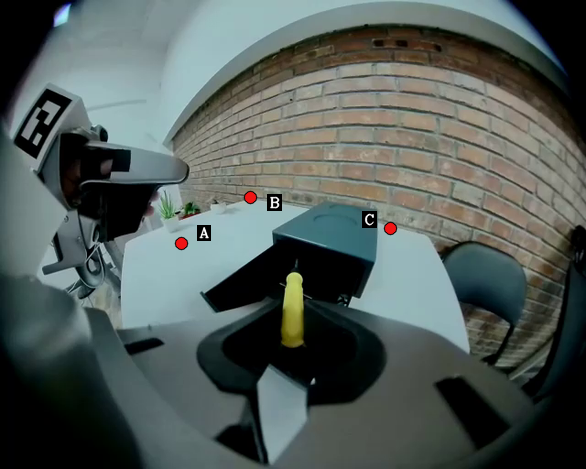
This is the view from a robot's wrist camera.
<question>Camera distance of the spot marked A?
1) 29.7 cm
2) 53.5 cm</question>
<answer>1)</answer>
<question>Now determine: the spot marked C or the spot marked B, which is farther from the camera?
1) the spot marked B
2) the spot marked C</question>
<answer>1)</answer>
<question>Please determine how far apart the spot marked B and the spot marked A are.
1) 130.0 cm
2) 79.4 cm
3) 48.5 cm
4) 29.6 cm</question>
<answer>3)</answer>
